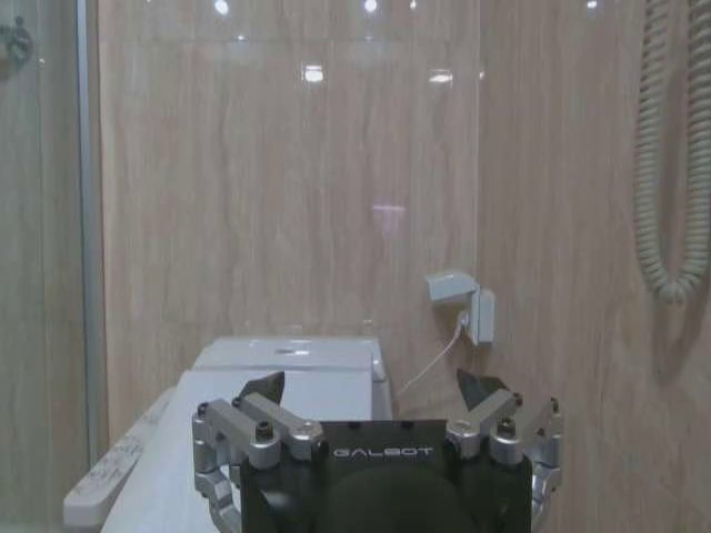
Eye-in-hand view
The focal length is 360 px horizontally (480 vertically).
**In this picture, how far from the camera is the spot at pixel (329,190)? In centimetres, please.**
100.6 cm

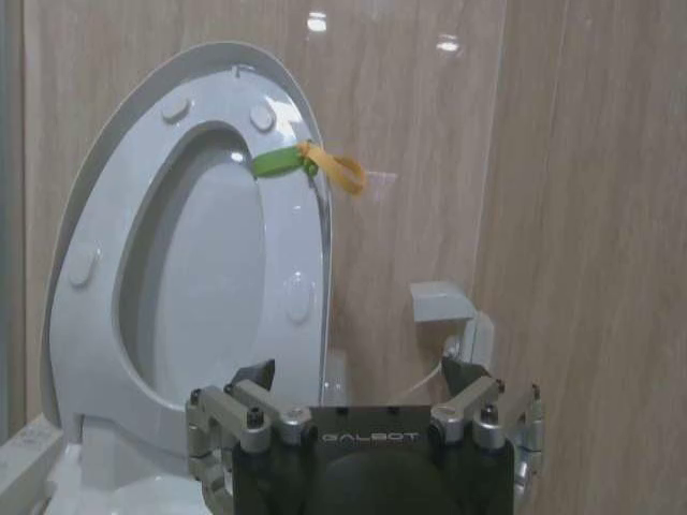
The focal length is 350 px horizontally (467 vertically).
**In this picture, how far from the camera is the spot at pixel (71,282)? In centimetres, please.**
46.1 cm

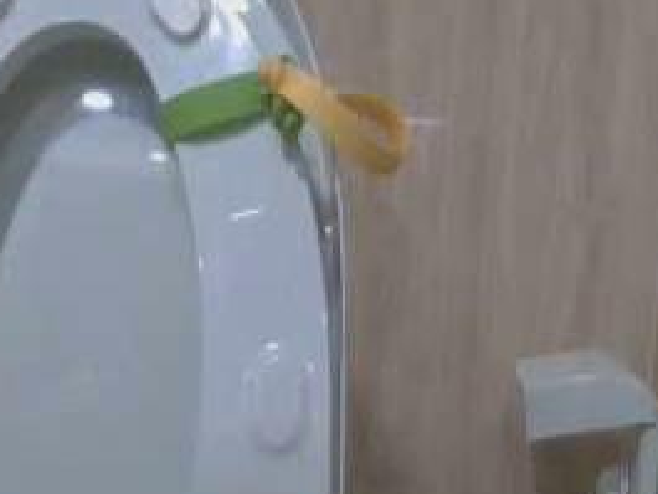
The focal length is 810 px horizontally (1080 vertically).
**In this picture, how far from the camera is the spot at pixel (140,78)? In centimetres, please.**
56.9 cm

